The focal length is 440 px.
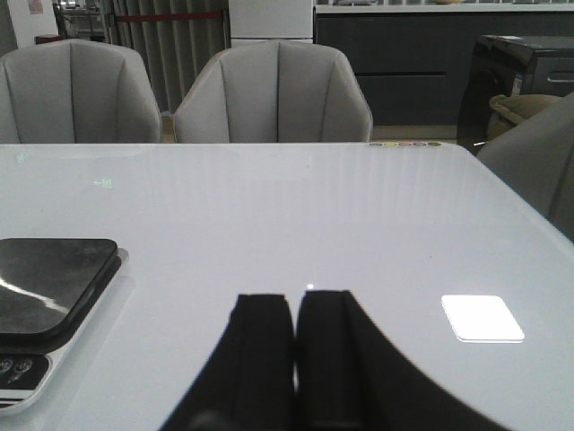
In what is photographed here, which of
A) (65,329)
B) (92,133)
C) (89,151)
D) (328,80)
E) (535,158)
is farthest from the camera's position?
(92,133)

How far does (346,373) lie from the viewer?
0.084 m

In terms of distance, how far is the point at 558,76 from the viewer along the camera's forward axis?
5.097ft

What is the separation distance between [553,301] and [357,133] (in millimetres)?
657

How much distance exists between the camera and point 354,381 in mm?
82

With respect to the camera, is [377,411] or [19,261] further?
[19,261]

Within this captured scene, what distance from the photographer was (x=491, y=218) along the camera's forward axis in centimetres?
56.6

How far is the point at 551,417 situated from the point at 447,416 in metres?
0.305

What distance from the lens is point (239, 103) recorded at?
44.35 inches

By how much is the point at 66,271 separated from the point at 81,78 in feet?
2.907

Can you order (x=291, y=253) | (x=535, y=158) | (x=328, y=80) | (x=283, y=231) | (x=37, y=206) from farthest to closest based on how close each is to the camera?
(x=328, y=80)
(x=535, y=158)
(x=37, y=206)
(x=283, y=231)
(x=291, y=253)

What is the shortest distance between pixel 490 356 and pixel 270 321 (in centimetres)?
31.7

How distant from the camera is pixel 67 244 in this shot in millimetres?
443

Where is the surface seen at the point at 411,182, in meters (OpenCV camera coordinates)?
(0.194, -0.034, 0.677)

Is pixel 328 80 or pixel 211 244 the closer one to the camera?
pixel 211 244

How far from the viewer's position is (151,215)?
1.927 feet

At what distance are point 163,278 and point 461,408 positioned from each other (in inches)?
16.38

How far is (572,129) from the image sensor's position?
71.0 cm

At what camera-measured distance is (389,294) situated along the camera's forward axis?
1.400ft

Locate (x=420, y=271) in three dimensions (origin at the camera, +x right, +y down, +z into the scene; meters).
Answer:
(0.141, 0.069, 0.461)

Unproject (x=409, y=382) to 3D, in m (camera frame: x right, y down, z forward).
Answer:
(0.021, 0.029, 0.074)

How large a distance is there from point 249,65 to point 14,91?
58.2 centimetres

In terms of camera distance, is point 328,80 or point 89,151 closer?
point 89,151
